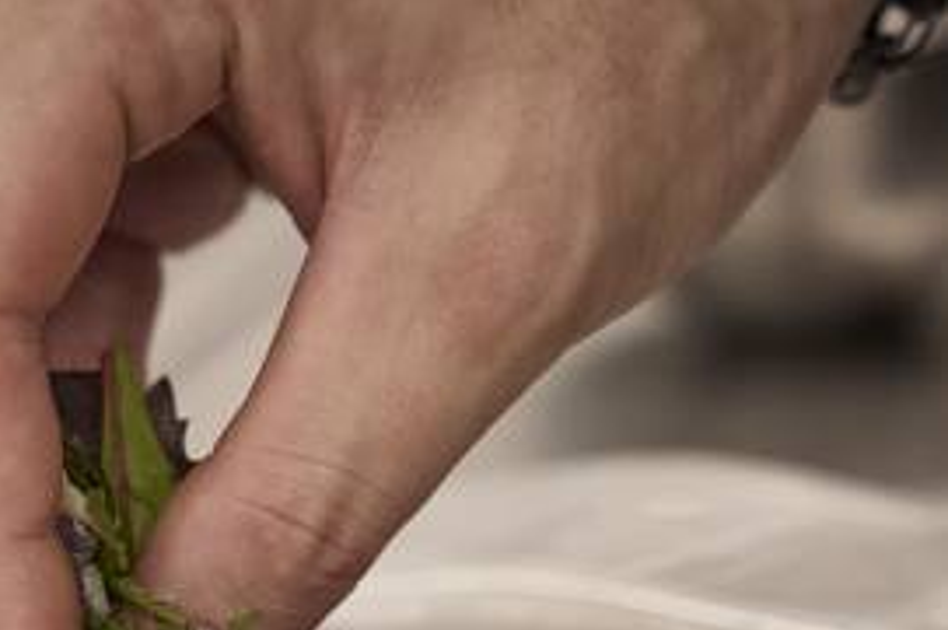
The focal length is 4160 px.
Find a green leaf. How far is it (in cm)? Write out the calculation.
Pixel: (134, 453)
Endpoints: (120, 348), (138, 554)
Size in pixels = sqrt((138 - 120)^2 + (554 - 348)^2) = 207 px
Physical size ≈ 2.4 cm
Distance = focal length * physical size / size in pixels = 4160 * 2.4 / 207 = 48.2 cm
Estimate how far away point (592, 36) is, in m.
0.473
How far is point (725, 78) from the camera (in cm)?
49.2
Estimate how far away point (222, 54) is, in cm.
46.4
